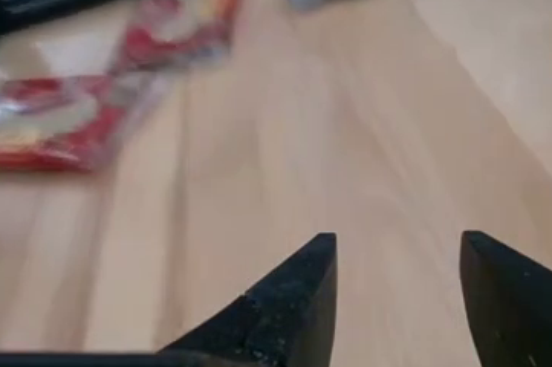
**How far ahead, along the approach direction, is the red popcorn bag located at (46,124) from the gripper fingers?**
23.8 cm.

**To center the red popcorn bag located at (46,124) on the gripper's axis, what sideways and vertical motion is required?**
22.5 cm to the left and 3.9 cm down.

